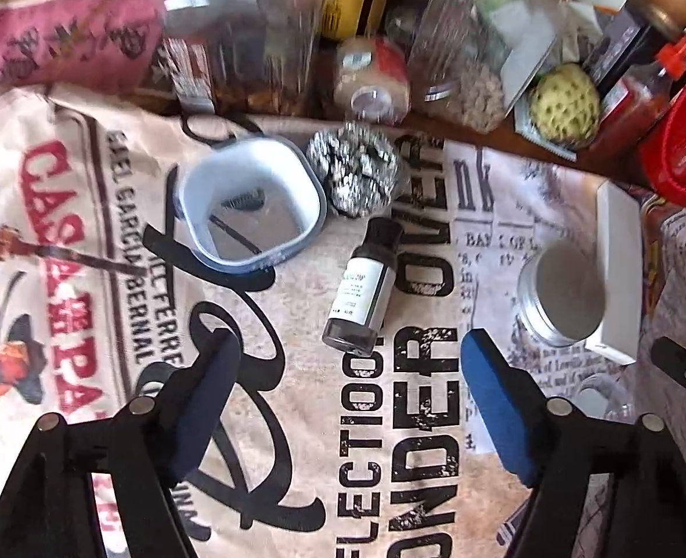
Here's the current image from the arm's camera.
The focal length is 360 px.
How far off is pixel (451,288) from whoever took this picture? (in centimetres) 21 cm
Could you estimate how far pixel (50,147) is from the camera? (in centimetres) 14 cm
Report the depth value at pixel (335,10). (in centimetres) 22 cm
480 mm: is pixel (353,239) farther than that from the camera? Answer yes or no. No
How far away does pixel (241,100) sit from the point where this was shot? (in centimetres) 18 cm
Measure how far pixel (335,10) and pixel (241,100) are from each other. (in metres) 0.12 m
